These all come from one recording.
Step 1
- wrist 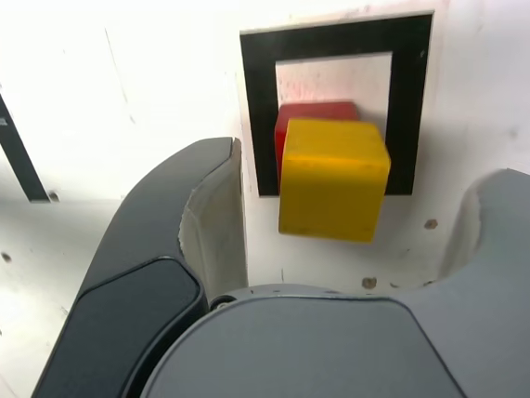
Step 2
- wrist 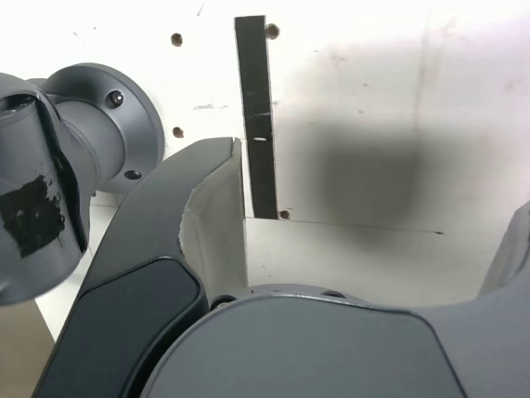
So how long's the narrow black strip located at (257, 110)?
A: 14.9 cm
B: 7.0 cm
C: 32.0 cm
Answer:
A
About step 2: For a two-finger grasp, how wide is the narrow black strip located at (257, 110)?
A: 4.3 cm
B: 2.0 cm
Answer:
B
